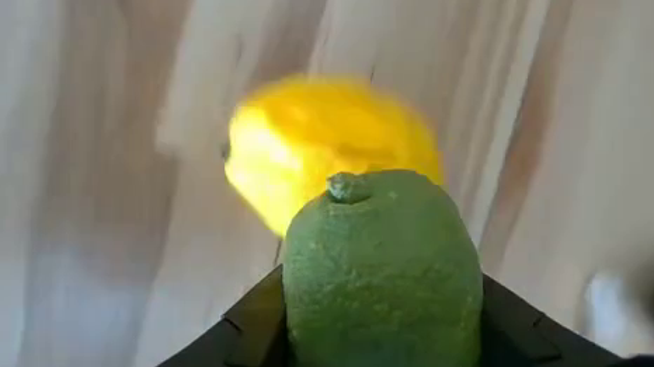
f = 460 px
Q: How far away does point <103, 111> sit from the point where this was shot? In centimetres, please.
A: 15.0 cm
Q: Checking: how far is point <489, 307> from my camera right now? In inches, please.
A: 3.1 in
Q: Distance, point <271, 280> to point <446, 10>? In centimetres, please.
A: 13.5 cm
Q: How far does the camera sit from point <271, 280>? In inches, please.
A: 3.6 in
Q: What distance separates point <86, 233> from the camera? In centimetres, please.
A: 15.0 cm
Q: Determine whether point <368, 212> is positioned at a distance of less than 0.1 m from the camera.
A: yes
